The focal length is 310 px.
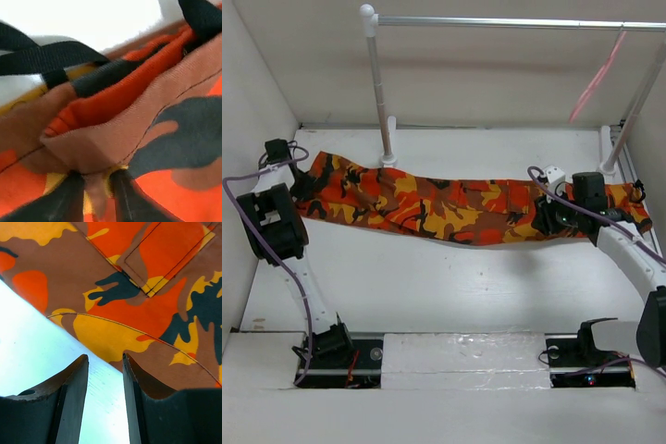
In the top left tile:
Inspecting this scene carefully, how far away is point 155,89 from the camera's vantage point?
0.424 feet

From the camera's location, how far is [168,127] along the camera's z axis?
0.489 feet

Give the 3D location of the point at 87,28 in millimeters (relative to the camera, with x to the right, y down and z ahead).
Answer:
(-10, -33, 127)

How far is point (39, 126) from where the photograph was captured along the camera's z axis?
128 millimetres

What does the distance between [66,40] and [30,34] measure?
0.014 m

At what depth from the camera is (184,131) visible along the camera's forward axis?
5.97 inches

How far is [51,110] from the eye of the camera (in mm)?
128

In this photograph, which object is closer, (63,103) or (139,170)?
(63,103)

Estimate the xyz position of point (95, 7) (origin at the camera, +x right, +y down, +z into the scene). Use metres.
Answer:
(-0.006, -0.041, 0.125)

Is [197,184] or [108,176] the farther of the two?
[197,184]

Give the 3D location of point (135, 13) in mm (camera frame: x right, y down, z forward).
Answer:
(10, -40, 131)

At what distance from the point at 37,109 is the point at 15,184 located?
36mm

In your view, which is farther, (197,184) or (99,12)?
(197,184)

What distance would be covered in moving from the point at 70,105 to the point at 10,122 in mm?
26

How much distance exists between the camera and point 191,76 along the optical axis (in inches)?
5.40

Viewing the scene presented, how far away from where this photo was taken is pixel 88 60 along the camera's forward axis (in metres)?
0.130

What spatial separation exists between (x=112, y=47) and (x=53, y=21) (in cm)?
2.7

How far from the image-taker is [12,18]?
0.116 meters

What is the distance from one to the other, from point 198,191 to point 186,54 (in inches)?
3.05

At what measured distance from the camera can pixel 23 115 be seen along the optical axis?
0.413 feet

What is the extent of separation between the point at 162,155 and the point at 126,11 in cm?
7.1
